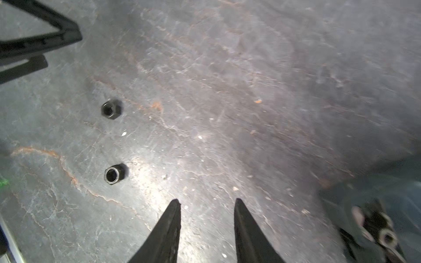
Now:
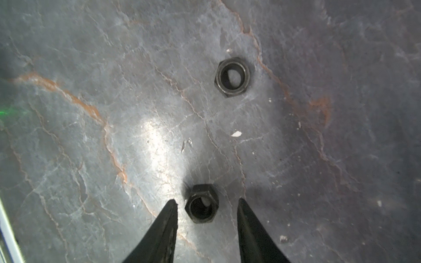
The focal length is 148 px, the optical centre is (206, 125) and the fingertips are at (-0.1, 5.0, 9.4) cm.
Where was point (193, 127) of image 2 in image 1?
[103, 139]
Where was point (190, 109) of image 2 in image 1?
[99, 132]
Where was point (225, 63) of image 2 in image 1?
[103, 105]
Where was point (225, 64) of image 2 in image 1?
[103, 106]
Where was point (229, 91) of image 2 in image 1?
[109, 116]
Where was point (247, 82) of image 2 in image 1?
[114, 109]
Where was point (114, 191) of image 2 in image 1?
[71, 191]
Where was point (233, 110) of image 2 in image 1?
[119, 124]
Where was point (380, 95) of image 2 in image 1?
[178, 90]
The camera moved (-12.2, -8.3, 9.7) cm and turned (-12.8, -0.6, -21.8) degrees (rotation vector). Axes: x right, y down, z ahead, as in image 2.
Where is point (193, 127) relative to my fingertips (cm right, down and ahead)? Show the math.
Same point in image 1: (103, 139)
Lens distortion: small
Corrected for the turn = (103, 139) rotated by (12.8, 0.6, 21.8) degrees = (110, 66)
Shift in x = 110 - 193 = -83 px
Pixels from centre = 110 - 206 = -96 px
Depth = (focal length · move right - pixels from centre · move ahead) / shift = (148 · (-12.2) - (-96) · 9.7) / (-83) = (-1805.6 - (-931.2)) / (-83) = -874.4 / (-83) = 10.5 cm
Right of the camera = (x - centre x) · depth / focal length = (193 - 206) · 10.5 / 148 = -0.9 cm
Down from the camera = (y - centre y) · depth / focal length = (127 - 125) · 10.5 / 148 = 0.1 cm
From the fingertips = (right, down, depth) - fingertips = (-0.9, 0.1, 10.5) - (-0.1, 5.0, 9.4) = (-0.8, -4.9, 1.1) cm
Between the fingers? no
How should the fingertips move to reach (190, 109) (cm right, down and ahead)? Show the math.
Same point in image 1: (99, 132)
Lens distortion: small
Corrected for the turn = (99, 132) rotated by (12.8, 0.6, 21.8) degrees = (108, 58)
Shift in x = 108 - 190 = -82 px
Pixels from centre = 108 - 206 = -98 px
Depth = (focal length · move right - pixels from centre · move ahead) / shift = (148 · (-12.2) - (-98) · 9.7) / (-82) = (-1805.6 - (-950.6)) / (-82) = -855 / (-82) = 10.4 cm
Right of the camera = (x - centre x) · depth / focal length = (190 - 206) · 10.4 / 148 = -1.1 cm
Down from the camera = (y - centre y) · depth / focal length = (109 - 125) · 10.4 / 148 = -1.1 cm
From the fingertips = (right, down, depth) - fingertips = (-1.1, -1.1, 10.4) - (-0.1, 5.0, 9.4) = (-1.0, -6.1, 1.0) cm
Between the fingers? no
